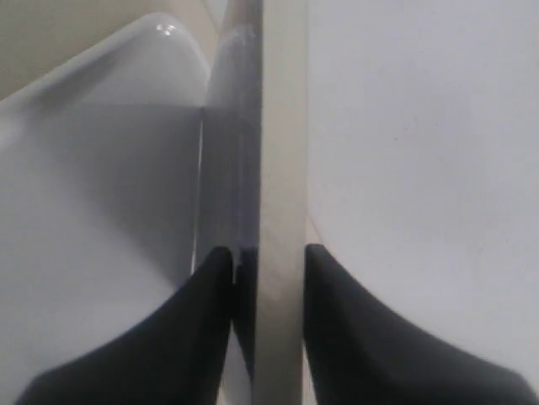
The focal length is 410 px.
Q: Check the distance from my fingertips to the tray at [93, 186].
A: 16.5 centimeters
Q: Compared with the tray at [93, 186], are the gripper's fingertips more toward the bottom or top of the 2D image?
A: bottom
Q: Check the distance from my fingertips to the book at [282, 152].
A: 4.5 centimeters
